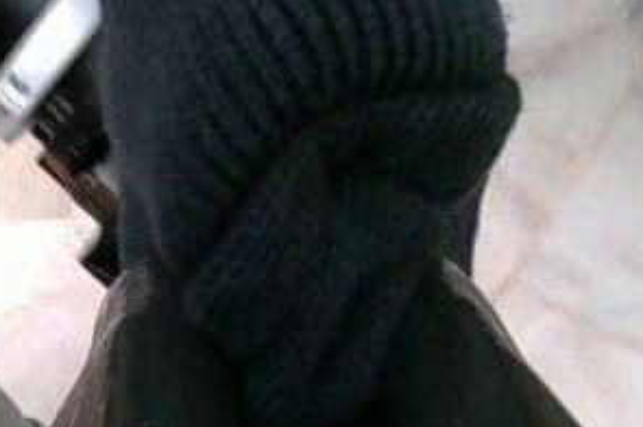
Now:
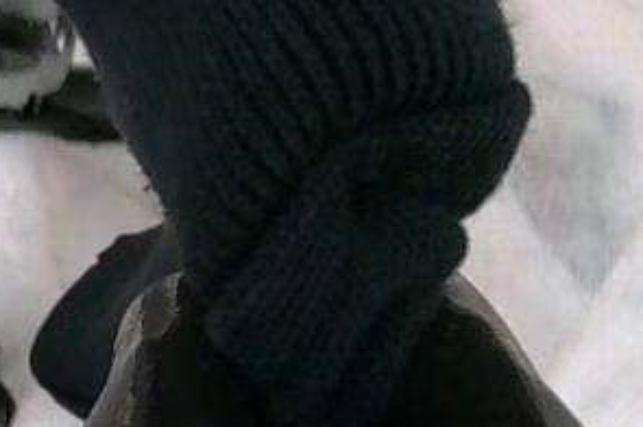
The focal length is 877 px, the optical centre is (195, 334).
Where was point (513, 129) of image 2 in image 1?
on the gripper
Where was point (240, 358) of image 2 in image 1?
on the gripper
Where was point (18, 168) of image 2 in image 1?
out of view
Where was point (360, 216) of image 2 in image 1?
on the gripper
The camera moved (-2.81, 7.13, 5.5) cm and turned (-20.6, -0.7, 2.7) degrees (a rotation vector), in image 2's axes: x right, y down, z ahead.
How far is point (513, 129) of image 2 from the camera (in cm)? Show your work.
Same point in image 1: it moves with the camera, so can't triangulate
Depth by eye ~ 6.3 cm
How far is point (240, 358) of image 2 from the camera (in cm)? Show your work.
Same point in image 1: it moves with the camera, so can't triangulate
Depth by eye ~ 6.2 cm
